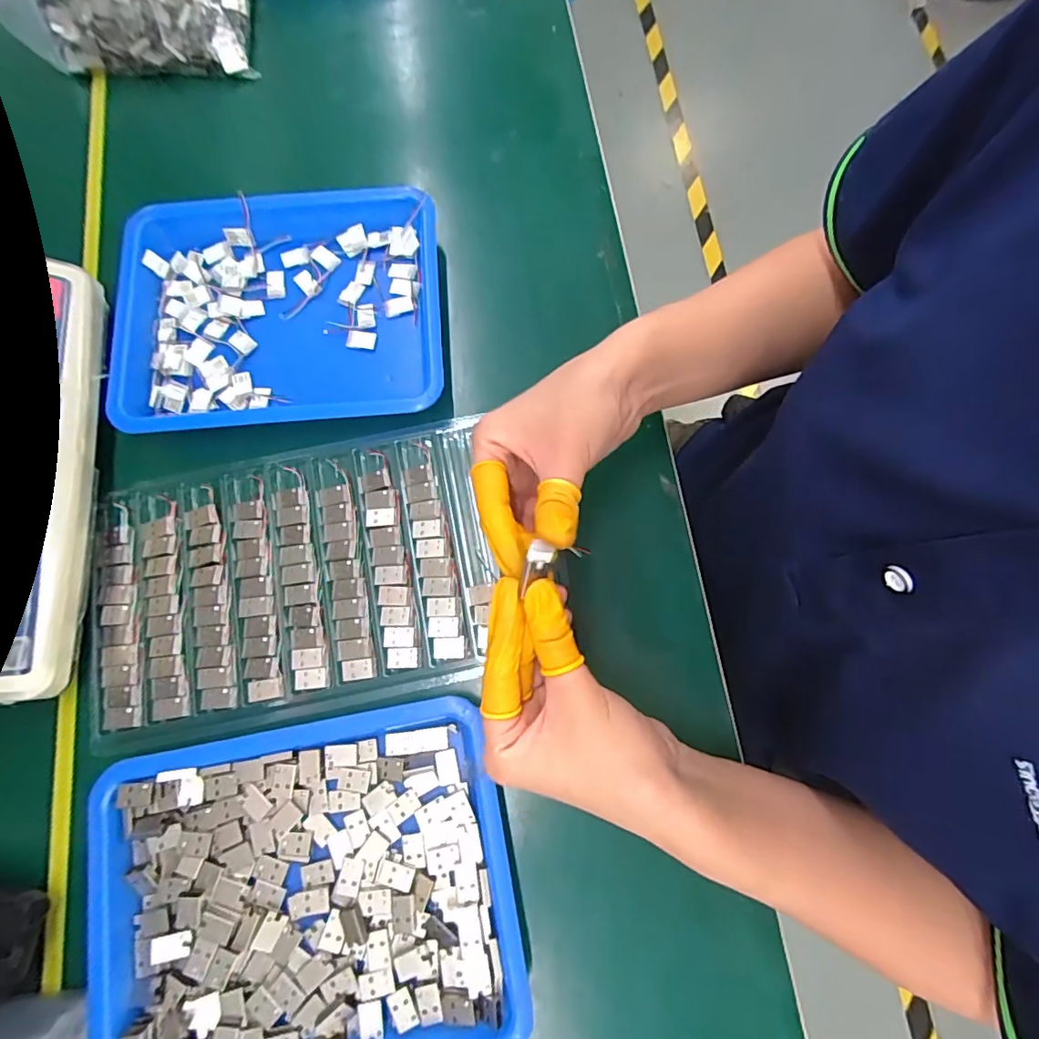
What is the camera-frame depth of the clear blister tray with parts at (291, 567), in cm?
33.0
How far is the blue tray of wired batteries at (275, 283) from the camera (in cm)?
36.1
